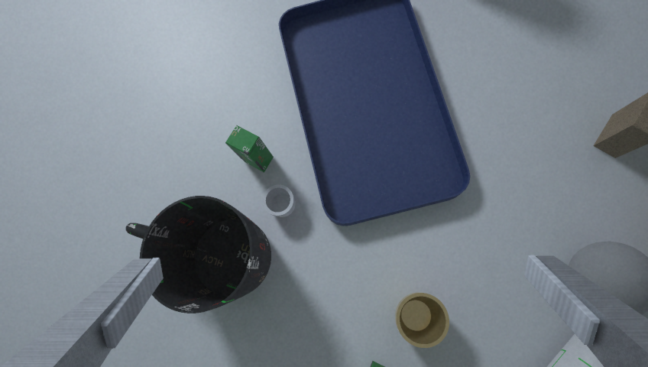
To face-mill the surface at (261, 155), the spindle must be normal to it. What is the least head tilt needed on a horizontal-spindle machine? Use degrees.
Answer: 0
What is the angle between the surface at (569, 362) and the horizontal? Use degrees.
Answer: 65
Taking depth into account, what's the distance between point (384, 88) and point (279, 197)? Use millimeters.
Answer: 171
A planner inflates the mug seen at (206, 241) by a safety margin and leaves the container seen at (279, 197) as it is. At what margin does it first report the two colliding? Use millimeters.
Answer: 17
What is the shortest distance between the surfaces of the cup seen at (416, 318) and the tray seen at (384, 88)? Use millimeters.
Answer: 79
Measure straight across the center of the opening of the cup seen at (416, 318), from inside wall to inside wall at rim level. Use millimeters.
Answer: 40
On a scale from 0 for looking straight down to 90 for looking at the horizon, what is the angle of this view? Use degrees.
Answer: 14
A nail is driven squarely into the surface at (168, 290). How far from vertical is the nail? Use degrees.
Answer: 87
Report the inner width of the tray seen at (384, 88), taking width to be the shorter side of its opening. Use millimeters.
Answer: 149
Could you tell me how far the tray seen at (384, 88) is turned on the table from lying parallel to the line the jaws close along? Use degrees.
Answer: 77
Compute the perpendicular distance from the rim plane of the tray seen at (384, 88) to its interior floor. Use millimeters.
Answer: 19
